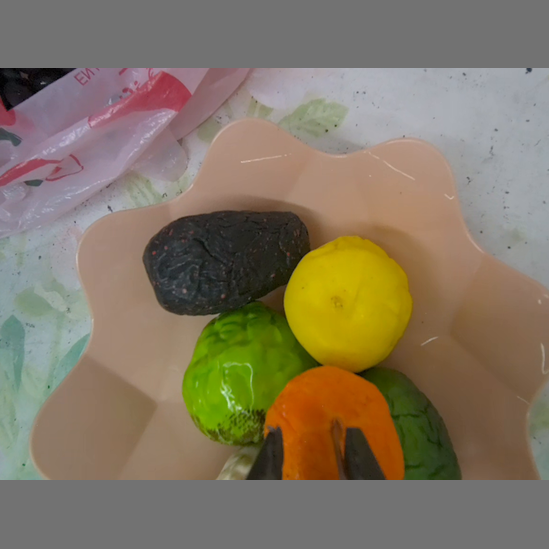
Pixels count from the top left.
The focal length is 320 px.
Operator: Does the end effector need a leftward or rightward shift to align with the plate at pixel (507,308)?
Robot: Right.
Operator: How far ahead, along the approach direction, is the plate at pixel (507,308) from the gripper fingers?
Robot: 7.1 centimetres.
